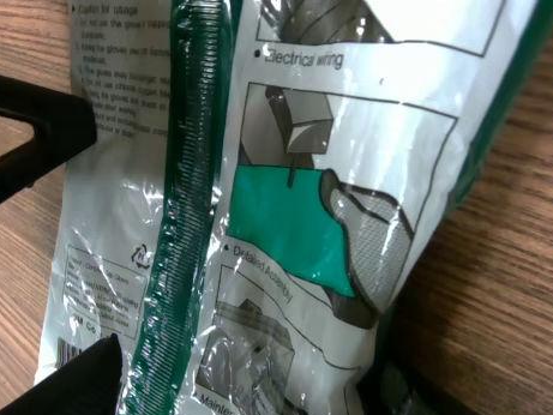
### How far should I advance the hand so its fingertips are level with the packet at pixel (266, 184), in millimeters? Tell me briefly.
10 millimetres forward.

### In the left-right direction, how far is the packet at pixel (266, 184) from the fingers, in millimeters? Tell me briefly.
6 millimetres to the right or so.

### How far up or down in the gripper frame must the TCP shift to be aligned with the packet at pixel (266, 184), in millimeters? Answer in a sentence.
It's 41 millimetres up.

